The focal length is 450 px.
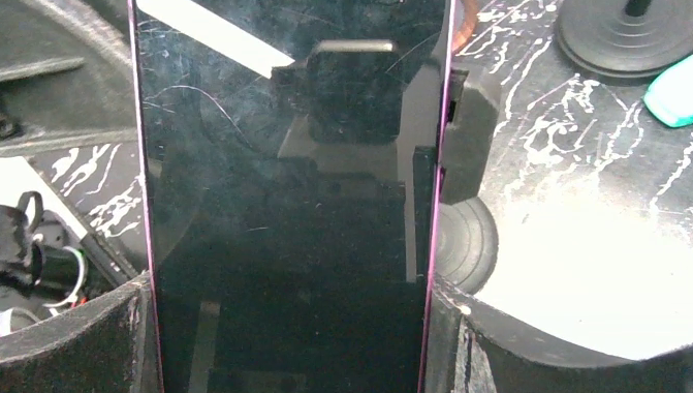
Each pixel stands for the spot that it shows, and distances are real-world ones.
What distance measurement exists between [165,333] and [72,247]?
1.480 feet

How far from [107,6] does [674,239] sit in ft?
1.255

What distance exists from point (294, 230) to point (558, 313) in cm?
30.1

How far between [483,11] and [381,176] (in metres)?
0.403

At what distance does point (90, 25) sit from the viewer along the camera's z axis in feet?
0.385

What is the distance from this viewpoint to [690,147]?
35.6 centimetres

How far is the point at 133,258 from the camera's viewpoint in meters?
0.462

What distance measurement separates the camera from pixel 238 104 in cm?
9.8

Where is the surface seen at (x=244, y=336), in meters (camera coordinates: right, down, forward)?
(-0.026, 0.036, 0.111)

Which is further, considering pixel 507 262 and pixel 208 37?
pixel 507 262

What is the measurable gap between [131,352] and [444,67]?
9.4 centimetres

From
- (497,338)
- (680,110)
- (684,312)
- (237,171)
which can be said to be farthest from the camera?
(680,110)

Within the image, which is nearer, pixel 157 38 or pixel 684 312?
pixel 157 38

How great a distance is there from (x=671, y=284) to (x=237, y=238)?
1.130 ft

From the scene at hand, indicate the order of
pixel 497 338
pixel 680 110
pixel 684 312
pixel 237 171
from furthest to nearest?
pixel 680 110, pixel 684 312, pixel 237 171, pixel 497 338

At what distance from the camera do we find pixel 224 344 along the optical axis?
0.364 ft

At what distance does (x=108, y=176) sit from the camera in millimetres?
509

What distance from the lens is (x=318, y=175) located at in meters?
0.102

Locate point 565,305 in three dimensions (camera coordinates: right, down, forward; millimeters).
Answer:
(163, 82, 341)

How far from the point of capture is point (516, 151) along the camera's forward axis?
0.391m

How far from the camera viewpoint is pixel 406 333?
111mm

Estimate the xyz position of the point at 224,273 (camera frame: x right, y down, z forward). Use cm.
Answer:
(-3.0, 1.9, 10.7)
